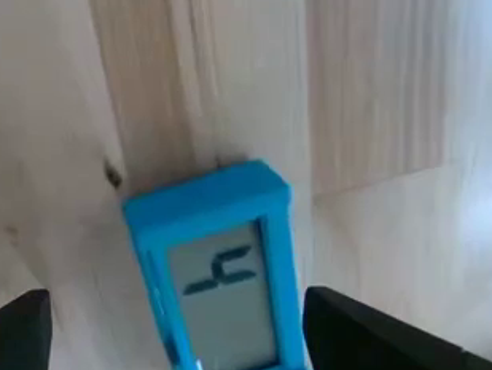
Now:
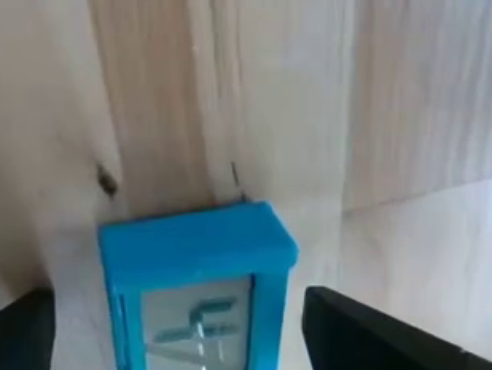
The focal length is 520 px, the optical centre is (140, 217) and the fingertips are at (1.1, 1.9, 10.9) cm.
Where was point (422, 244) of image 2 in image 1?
[384, 227]
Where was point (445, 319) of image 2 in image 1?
[415, 297]
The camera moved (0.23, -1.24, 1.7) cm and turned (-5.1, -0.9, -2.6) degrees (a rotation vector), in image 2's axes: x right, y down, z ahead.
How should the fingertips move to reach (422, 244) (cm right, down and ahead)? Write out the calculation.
Same point in image 1: (384, 227)
Lens distortion: small
Corrected for the turn = (384, 227) rotated by (5.1, 0.9, 2.6) degrees = (395, 192)
Shift in y = 192 − 244 = -52 px
Pixels from centre = 192 − 217 = -25 px
Depth = (focal length × move down − pixels from centre × move ahead) ÷ shift = (520 × (-1.24) − (-25) × 1.7) ÷ (-52) = (-644.8 − (-42.5)) ÷ (-52) = -602.3 ÷ (-52) = 11.6 cm
Right of the camera = (x − centre x) × depth ÷ focal length = (422 − 140) × 11.6 ÷ 520 = 6.3 cm
Down from the camera = (y − centre y) × depth ÷ focal length = (244 − 217) × 11.6 ÷ 520 = 0.6 cm
From the fingertips = (right, down, depth) − fingertips = (6.3, 0.6, 11.6) − (1.1, 1.9, 10.9) = (5.2, -1.3, 0.7) cm
If I closed now, would that point be between the fingertips? no
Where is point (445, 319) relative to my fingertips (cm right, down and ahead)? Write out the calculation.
Same point in image 1: (415, 297)
Lens distortion: small
Corrected for the turn = (415, 297) rotated by (5.1, 0.9, 2.6) degrees = (420, 263)
Shift in y = 263 − 319 = -56 px
Pixels from centre = 263 − 217 = 46 px
Depth = (focal length × move down − pixels from centre × move ahead) ÷ shift = (520 × (-1.24) − 46 × 1.7) ÷ (-56) = (-644.8 − 78.2) ÷ (-56) = -723 ÷ (-56) = 12.9 cm
Right of the camera = (x − centre x) × depth ÷ focal length = (445 − 140) × 12.9 ÷ 520 = 7.6 cm
Down from the camera = (y − centre y) × depth ÷ focal length = (319 − 217) × 12.9 ÷ 520 = 2.5 cm
From the fingertips = (right, down, depth) − fingertips = (7.6, 2.5, 12.9) − (1.1, 1.9, 10.9) = (6.5, 0.6, 2.0) cm
If I closed now, would that point be between the fingertips? no
